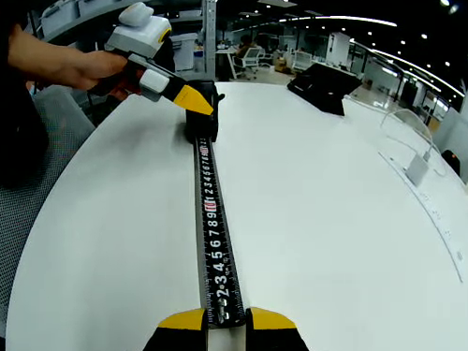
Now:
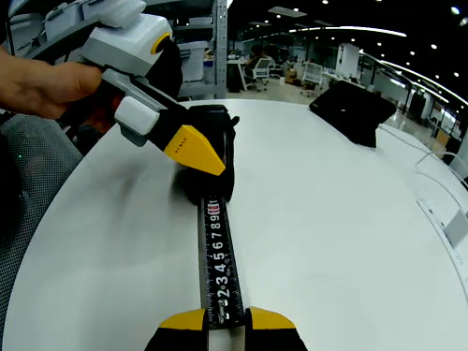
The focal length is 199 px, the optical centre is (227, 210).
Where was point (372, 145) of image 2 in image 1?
[341, 113]
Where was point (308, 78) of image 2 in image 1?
[297, 66]
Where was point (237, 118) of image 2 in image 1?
[223, 95]
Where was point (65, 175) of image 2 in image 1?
[81, 141]
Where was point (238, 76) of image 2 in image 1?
[227, 65]
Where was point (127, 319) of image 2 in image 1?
[141, 207]
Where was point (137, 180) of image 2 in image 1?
[146, 135]
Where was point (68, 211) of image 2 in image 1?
[90, 159]
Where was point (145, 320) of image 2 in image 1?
[154, 206]
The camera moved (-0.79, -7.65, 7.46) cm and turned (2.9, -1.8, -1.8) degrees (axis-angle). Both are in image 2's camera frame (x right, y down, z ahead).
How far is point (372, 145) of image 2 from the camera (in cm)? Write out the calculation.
In image 1: (341, 113)
Lens distortion: too large to triangulate
Depth ≈ 34.4 cm
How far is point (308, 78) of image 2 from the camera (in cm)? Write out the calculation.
In image 1: (297, 66)
Lens distortion: too large to triangulate
Depth ≈ 363.9 cm
